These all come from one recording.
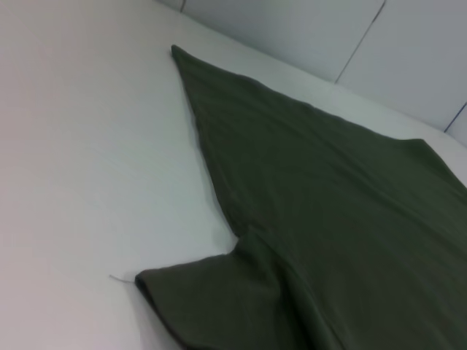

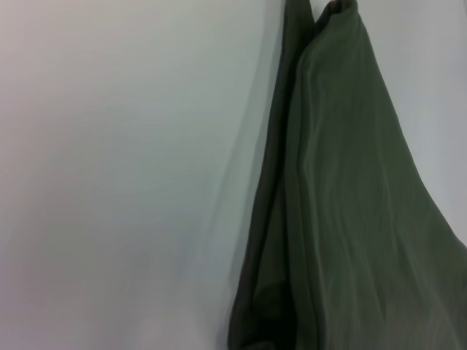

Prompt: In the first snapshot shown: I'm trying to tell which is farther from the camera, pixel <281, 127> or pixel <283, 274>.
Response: Pixel <281, 127>, it's more distant.

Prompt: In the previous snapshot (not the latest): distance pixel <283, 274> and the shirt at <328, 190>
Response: Around 18.7cm.

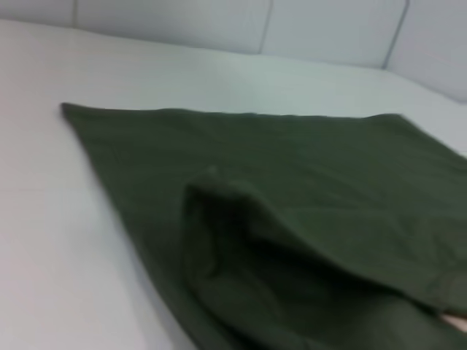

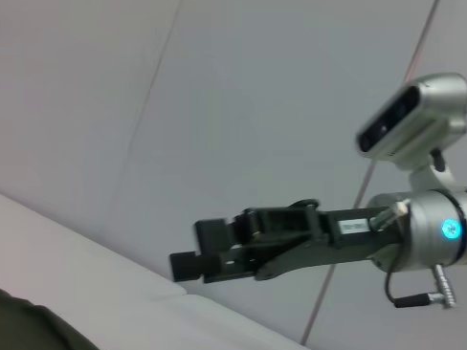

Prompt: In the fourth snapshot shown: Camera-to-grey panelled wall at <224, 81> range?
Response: The camera is 90.4cm from the grey panelled wall at <224, 81>.

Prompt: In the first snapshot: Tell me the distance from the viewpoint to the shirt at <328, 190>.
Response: It's roughly 45.5cm from the lens.

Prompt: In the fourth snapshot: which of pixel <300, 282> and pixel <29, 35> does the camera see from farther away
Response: Pixel <29, 35> is more distant.

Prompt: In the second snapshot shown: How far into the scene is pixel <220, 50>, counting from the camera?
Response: 19.6cm or so.

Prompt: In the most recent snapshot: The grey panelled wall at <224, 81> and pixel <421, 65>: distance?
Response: That's roughly 28.9cm.

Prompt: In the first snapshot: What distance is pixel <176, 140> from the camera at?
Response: Roughly 39.4cm from the viewpoint.

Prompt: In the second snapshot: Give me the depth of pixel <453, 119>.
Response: 72.6cm from the camera.

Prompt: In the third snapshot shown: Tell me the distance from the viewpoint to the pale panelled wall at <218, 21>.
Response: Around 91.3cm.

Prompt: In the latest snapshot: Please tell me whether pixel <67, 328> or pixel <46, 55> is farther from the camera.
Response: Pixel <46, 55> lies farther out.

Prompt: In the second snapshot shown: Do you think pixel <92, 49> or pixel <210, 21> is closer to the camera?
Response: That would be pixel <92, 49>.

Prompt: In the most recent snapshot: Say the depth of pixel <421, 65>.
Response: Maybe 78.9cm.

